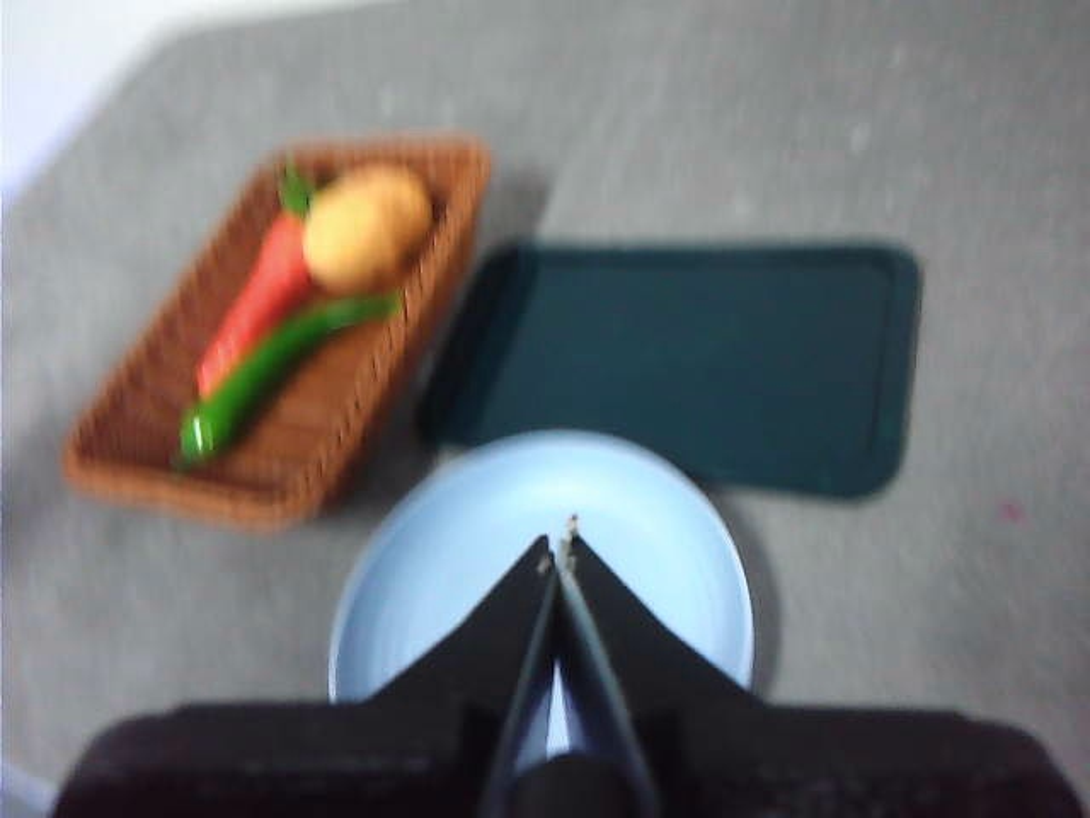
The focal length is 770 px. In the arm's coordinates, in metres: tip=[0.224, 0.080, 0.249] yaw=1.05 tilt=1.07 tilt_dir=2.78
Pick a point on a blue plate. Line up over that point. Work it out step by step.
Blue plate: at (455, 535)
Spot straight below the gripper: below the picture
Error right in the picture: about -0.120 m
Error up in the picture: about 0.148 m
Picture right, in the arm's axes = (cos(yaw), sin(yaw)) = (cos(1.05), sin(1.05)) = (0.498, 0.867)
Picture up, in the arm's axes = (-sin(yaw), cos(yaw)) = (-0.867, 0.498)
Move = error right * picture right + error up * picture up = -0.120 * (0.498, 0.867) + 0.148 * (-0.867, 0.498) = (-0.188, -0.030) m
Goal = tip + move = (0.224, 0.080) + (-0.188, -0.030) = (0.036, 0.050) m
Length of the move = sqrt((-0.188)^2 + (-0.030)^2) = 0.190 m
Lined up to begin with (within 0.02 m)? 0.190 >= 0.02, so no
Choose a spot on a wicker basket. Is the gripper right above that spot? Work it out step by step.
Wicker basket: at (285, 469)
Spot straight below the gripper: below the picture
Error right in the picture: about -0.228 m
Error up in the picture: about 0.200 m
Picture right, in the arm's axes = (cos(yaw), sin(yaw)) = (cos(1.05), sin(1.05)) = (0.498, 0.867)
Picture up, in the arm's axes = (-sin(yaw), cos(yaw)) = (-0.867, 0.498)
Move = error right * picture right + error up * picture up = -0.228 * (0.498, 0.867) + 0.200 * (-0.867, 0.498) = (-0.287, -0.098) m
Goal = tip + move = (0.224, 0.080) + (-0.287, -0.098) = (-0.063, -0.018) m
Length of the move = sqrt((-0.287)^2 + (-0.098)^2) = 0.303 m
Lined up (within 0.02 m)? 0.303 >= 0.02, so no
